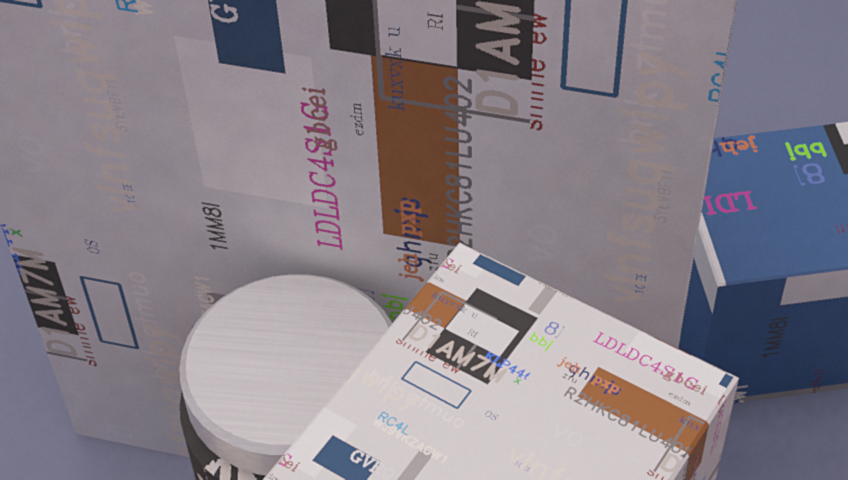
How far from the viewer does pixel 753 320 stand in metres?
0.53

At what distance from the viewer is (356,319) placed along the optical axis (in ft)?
1.43

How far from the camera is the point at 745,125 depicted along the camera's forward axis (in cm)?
65.5

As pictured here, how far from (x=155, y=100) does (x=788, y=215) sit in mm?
228

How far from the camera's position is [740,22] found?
69.6 cm

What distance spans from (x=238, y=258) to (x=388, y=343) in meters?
0.13

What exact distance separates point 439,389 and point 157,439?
25.1 cm

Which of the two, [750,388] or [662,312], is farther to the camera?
[750,388]

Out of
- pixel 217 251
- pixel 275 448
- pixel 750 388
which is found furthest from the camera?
pixel 750 388

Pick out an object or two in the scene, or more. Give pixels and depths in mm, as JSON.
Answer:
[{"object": "jar", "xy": [269, 369], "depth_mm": 424}]

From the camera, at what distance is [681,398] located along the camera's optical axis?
0.32 metres

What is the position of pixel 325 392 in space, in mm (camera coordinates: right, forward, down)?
(-27, 419, 41)

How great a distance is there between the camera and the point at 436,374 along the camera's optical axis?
1.071 ft

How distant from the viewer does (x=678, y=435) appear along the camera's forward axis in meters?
0.32

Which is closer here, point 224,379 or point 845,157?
point 224,379

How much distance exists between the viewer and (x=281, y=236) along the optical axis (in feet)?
1.46

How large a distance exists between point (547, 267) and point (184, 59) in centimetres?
11.3

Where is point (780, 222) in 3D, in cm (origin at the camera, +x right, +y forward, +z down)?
(12.1, 52.4, -0.6)
